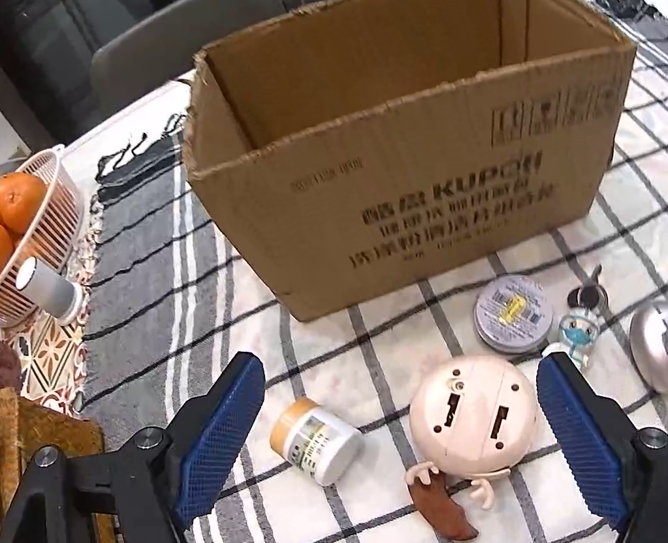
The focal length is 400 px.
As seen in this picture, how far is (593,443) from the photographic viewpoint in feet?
0.23

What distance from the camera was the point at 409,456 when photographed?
218mm

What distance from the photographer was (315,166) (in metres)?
0.17

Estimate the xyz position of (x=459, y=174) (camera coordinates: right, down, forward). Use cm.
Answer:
(6.1, -4.8, 18.8)

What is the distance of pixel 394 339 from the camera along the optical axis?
10.16 inches

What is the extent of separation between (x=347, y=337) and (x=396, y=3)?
237mm

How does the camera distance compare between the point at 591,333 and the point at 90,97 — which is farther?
the point at 90,97

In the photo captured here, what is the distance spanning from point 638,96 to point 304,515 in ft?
1.58

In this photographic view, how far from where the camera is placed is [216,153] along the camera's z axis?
8.29 inches

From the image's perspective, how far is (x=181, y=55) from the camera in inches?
22.70

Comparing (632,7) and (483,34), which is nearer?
(483,34)

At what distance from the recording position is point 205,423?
8.8 centimetres

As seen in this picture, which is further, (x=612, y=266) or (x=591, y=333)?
(x=612, y=266)

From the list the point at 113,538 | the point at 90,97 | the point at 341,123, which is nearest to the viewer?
the point at 341,123

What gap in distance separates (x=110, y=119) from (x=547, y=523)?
2.582 ft

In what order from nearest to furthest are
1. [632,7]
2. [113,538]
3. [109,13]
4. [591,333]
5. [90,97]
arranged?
[591,333] < [113,538] < [632,7] < [109,13] < [90,97]

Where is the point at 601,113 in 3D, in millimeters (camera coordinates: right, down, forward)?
(139, -85, 167)

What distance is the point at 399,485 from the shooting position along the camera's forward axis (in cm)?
21.1

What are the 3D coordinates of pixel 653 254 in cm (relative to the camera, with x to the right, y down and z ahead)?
(22.9, -0.9, 22.4)

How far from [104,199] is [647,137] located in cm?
61.2

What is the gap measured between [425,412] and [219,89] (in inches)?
9.53

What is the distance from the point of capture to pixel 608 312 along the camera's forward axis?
0.22m

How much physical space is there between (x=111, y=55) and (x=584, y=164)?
718 mm
